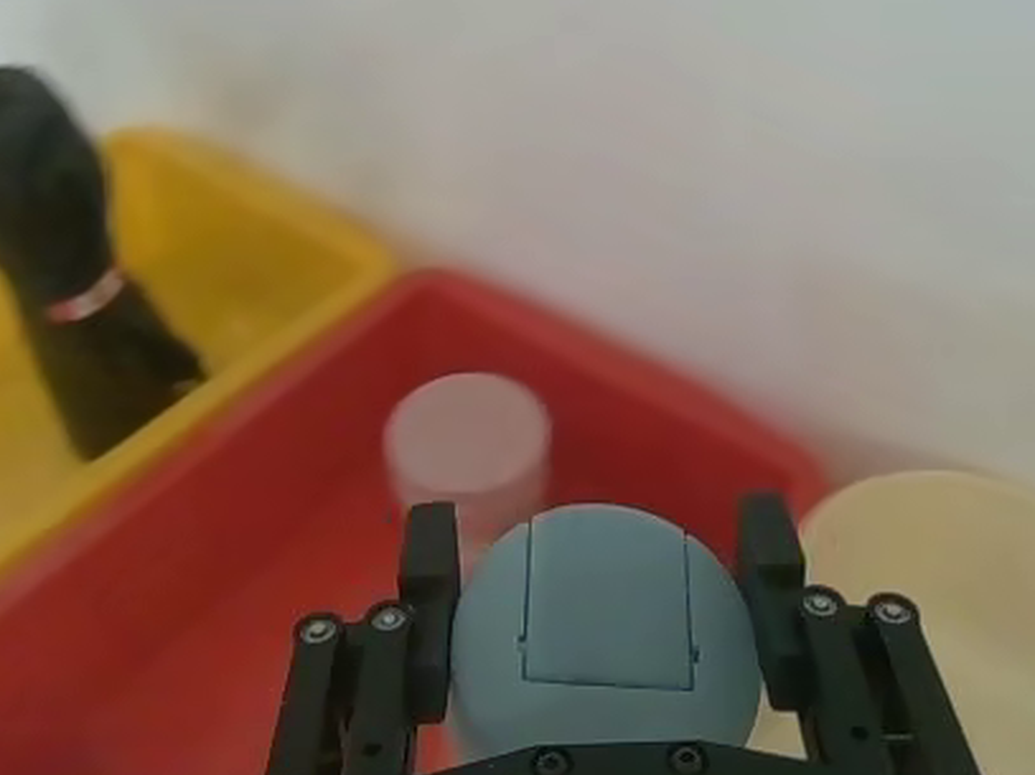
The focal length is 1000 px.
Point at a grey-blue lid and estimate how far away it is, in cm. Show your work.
Position in the image: (598, 623)
Edge pixels: (454, 635), (752, 620)
Span in pixels = √((752 - 454)² + (635 - 620)²) = 298 px
Actual span ≈ 4.6 cm
Depth = focal length × actual span / span in pixels = 1000 × 4.6 / 298 = 15.4 cm
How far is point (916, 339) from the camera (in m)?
0.31
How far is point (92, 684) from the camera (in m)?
0.32
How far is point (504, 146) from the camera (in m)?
0.36
